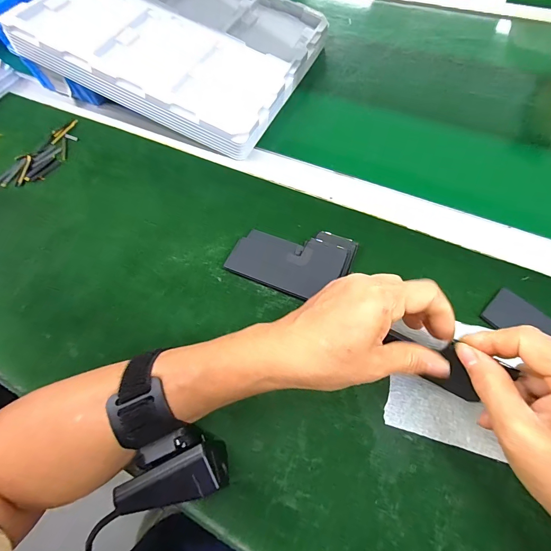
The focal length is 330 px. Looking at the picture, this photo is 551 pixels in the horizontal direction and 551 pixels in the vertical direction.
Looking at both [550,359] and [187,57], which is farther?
[187,57]

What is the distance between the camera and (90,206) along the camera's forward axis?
39.9cm

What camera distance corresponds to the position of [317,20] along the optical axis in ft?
1.529

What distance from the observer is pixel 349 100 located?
439mm

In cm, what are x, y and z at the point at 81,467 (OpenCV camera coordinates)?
(-11.8, 11.7, 21.6)

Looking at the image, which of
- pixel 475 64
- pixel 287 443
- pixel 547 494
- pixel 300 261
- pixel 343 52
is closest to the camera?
pixel 547 494

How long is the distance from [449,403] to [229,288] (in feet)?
0.694

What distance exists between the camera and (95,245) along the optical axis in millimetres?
367

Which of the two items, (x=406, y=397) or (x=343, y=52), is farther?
(x=343, y=52)

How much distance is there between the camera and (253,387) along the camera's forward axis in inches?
8.44

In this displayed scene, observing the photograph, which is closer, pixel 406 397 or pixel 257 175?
pixel 406 397

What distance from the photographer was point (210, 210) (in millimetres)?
379

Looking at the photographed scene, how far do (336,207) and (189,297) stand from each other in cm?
18.1

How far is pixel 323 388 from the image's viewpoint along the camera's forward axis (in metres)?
0.220

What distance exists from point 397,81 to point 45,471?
1.796 ft

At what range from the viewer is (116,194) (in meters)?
0.409

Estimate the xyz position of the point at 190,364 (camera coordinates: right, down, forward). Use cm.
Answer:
(-5.6, 5.9, 22.6)

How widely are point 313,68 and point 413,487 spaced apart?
0.532 m

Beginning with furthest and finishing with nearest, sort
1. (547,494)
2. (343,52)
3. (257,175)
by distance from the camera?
(343,52), (257,175), (547,494)

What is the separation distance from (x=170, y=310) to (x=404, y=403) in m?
0.219

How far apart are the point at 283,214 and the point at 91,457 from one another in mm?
261

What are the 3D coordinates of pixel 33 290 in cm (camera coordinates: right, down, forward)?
(-24.0, 1.4, 34.4)

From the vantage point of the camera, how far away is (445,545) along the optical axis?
222mm
